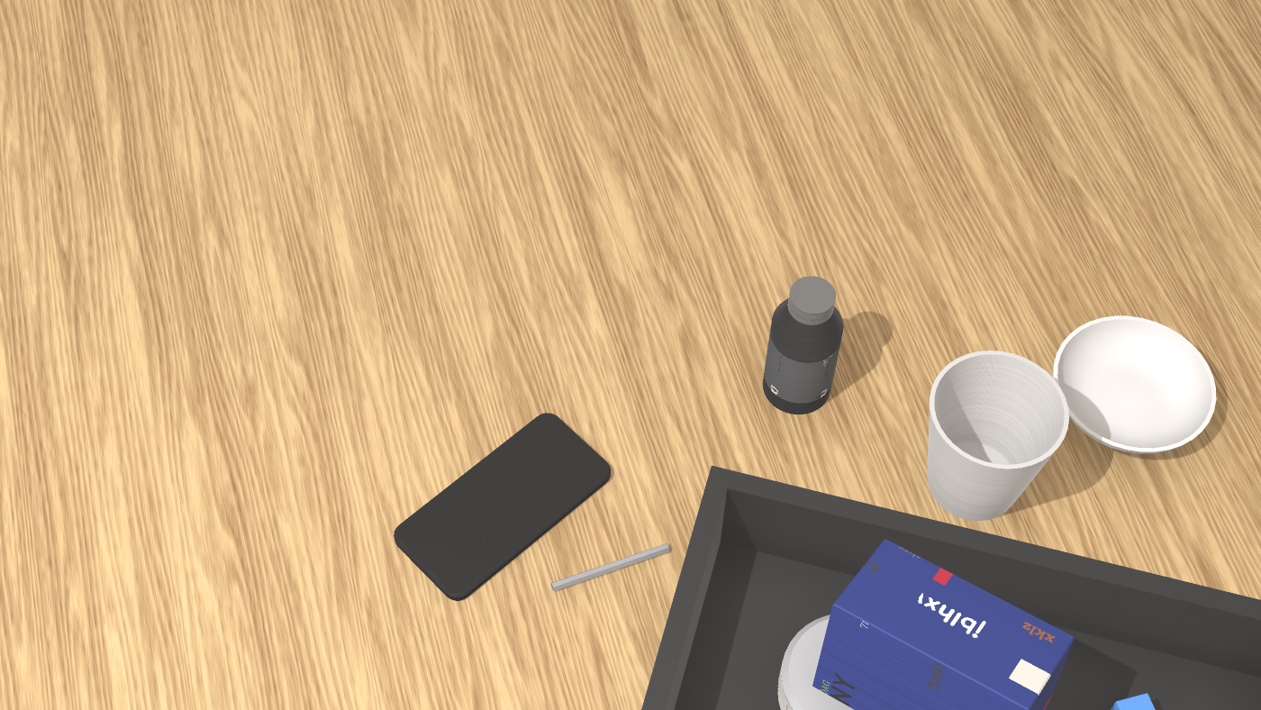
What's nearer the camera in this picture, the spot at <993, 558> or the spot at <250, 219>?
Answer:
spot at <993, 558>
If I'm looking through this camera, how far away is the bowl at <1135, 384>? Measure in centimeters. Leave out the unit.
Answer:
121.6
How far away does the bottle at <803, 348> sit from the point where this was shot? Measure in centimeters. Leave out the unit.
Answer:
113.7
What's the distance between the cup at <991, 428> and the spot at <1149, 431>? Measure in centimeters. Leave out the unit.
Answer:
11.6
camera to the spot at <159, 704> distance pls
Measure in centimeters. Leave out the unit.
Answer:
107.8
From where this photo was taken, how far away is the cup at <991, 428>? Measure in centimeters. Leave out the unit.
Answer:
117.3
